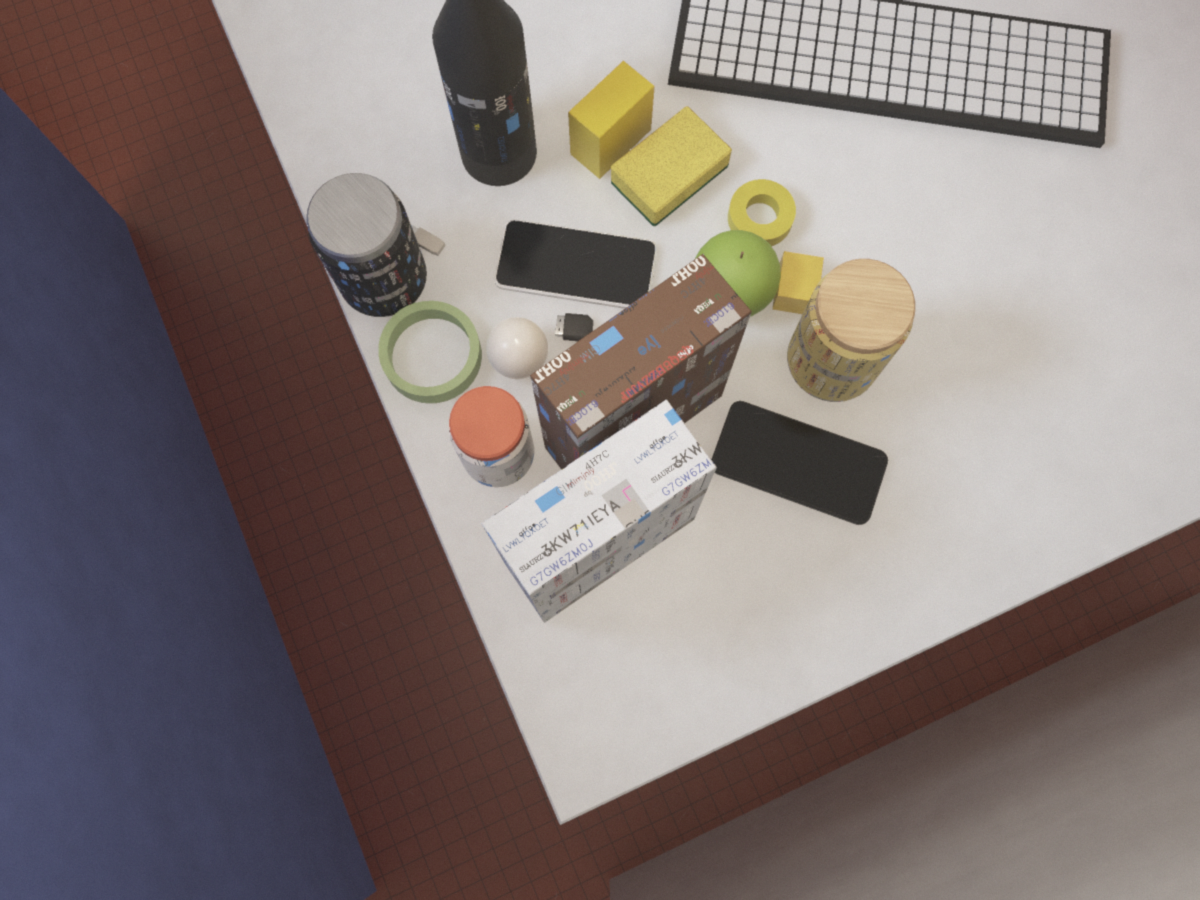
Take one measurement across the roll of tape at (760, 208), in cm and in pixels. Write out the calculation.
Real size: about 6.2 cm
Opposite edges: (732, 197), (793, 221)
Apparent size = sqrt((793 - 732)^2 + (221 - 197)^2) = 66 px
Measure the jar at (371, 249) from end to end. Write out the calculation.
Real size: about 13.7 cm
Opposite edges: (330, 179), (405, 305)
Apparent size = sqrt((405 - 330)^2 + (305 - 179)^2) = 147 px
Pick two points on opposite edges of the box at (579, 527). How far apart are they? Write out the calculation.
Real size: about 16.5 cm
Opposite edges: (511, 573), (701, 447)
Apparent size = sqrt((701 - 511)^2 + (573 - 447)^2) = 228 px
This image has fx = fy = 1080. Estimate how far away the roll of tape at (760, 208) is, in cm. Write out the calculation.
Depth = focal length * real size / apparent size = 1080 * 6.2 / 66 = 101.5 cm
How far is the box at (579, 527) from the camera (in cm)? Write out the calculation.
Depth = focal length * real size / apparent size = 1080 * 16.5 / 228 = 78.2 cm
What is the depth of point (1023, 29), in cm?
108.9
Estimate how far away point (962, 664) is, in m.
1.589
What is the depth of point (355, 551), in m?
1.634
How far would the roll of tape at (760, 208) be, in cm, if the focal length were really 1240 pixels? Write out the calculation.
Depth = focal length * real size / apparent size = 1240 * 6.2 / 66 = 116.5 cm
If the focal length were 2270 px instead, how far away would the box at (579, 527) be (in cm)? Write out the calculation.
Depth = focal length * real size / apparent size = 2270 * 16.5 / 228 = 164.3 cm
